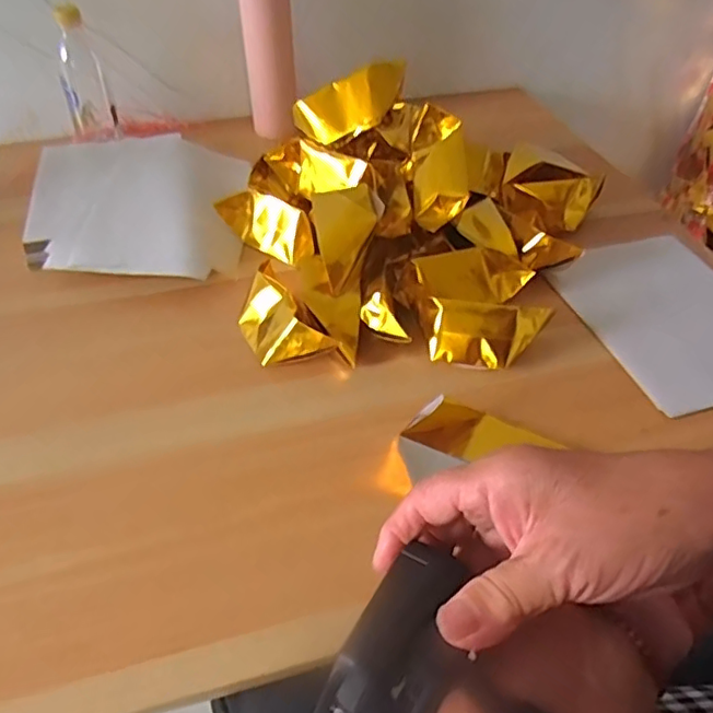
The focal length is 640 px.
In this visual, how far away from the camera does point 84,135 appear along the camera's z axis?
0.804 metres

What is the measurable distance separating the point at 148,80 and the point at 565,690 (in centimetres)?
84.0

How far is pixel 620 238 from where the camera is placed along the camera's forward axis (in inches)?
28.52

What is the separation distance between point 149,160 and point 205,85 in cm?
15.4

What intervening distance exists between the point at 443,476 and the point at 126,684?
24.0cm

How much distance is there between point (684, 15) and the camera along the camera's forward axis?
3.135 feet

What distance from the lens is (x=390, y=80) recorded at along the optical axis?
2.074 ft

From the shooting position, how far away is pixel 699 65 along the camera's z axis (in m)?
1.068

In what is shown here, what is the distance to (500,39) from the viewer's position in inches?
37.56

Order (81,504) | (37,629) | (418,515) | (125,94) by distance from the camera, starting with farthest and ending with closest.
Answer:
(125,94) > (81,504) > (37,629) > (418,515)

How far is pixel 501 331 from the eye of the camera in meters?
0.543

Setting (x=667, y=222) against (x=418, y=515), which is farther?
(x=667, y=222)

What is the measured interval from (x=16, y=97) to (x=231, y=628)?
0.719m

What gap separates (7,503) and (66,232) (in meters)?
0.304

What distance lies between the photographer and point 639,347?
1.955 ft

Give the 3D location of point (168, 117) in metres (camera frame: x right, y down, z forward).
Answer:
(-0.255, -0.325, 0.871)

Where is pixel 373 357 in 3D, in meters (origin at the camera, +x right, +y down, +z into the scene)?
(0.015, 0.000, 0.565)

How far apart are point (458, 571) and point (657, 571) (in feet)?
0.260

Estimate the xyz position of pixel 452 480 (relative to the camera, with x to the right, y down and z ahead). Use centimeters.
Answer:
(4.1, 5.3, 27.2)

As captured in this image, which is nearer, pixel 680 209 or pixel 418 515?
pixel 418 515

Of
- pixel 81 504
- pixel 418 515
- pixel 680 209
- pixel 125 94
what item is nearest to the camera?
pixel 418 515

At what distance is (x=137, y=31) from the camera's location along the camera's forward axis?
2.564 ft

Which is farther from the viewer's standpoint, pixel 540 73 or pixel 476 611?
pixel 540 73
